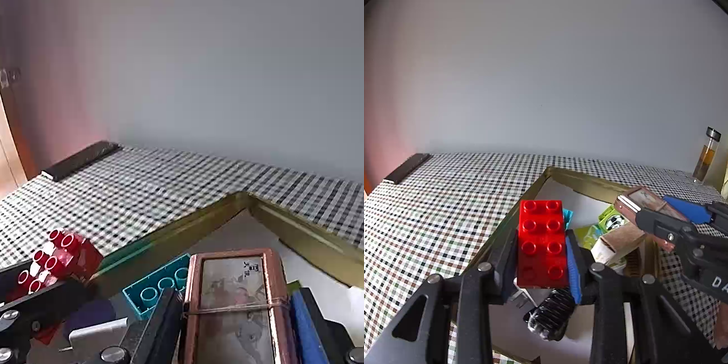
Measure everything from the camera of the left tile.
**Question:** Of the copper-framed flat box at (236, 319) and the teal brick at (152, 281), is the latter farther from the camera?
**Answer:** Yes

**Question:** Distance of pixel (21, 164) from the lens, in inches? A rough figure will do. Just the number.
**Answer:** 34

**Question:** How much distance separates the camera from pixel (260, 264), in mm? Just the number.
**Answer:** 123

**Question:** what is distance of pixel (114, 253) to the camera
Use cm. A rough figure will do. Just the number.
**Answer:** 26

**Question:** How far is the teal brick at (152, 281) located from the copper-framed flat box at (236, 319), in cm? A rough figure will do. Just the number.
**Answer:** 14

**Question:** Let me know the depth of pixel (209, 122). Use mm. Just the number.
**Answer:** 524

